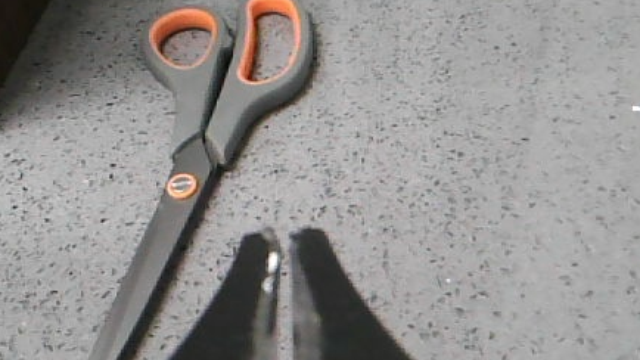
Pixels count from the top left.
Please report the distance between the fingertips and the scissors. I need it in cm. Number only.
18.4
